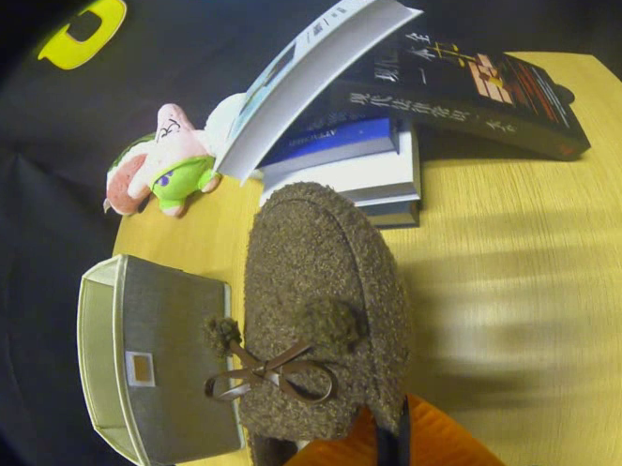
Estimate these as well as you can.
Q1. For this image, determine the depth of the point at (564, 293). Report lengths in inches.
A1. approximately 7.9in

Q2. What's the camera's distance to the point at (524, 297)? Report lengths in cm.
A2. approximately 22.3cm

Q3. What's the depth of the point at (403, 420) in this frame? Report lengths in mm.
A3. approximately 94mm

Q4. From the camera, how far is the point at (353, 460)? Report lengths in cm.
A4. approximately 7.3cm

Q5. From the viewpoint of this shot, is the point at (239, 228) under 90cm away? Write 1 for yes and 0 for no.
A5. 1

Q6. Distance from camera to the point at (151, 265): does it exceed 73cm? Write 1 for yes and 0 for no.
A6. 0

